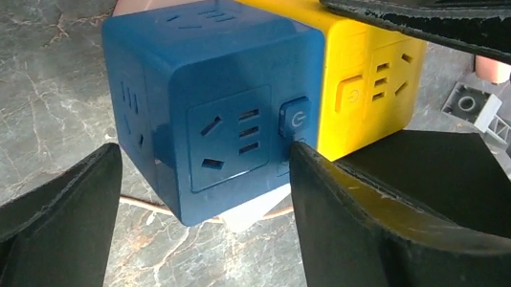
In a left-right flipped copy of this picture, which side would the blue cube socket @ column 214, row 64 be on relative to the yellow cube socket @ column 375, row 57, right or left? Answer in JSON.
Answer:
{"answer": "right"}
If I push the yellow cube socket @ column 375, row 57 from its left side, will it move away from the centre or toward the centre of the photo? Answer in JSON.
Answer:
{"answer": "away from the centre"}
